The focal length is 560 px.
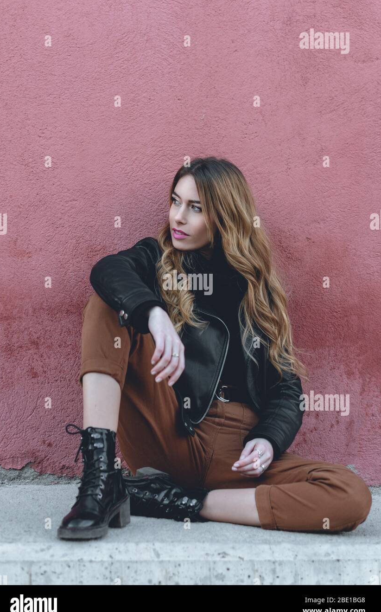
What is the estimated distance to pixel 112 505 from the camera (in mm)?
1674

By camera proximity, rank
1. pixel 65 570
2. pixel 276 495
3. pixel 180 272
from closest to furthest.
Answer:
pixel 65 570 → pixel 276 495 → pixel 180 272

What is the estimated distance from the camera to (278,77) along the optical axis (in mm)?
2561

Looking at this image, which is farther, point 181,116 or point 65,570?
point 181,116

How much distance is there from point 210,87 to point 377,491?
1.99 meters

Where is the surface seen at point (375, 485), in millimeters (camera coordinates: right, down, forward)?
(841, 814, 2540)

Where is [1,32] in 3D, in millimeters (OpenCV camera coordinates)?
(-846, -1220, 2484)

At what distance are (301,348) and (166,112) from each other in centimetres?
124

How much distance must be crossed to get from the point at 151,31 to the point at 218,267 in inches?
45.3

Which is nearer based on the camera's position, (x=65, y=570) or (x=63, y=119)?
(x=65, y=570)

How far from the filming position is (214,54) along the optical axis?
8.35 feet

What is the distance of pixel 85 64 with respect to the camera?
8.24ft

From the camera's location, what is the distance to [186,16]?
8.31 ft

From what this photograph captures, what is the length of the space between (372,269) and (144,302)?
1.30 m

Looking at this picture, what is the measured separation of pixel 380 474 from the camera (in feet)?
8.33

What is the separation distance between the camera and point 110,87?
99.2 inches

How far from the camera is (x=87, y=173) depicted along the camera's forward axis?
251 centimetres

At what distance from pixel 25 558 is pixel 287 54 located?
2.30m

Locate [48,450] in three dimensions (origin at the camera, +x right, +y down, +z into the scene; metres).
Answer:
(-0.62, 0.64, 2.45)

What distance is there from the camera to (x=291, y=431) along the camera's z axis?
6.85 feet

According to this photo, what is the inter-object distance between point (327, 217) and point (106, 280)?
3.96 ft

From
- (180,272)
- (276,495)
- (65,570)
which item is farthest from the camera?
(180,272)

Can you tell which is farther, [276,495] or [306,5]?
[306,5]
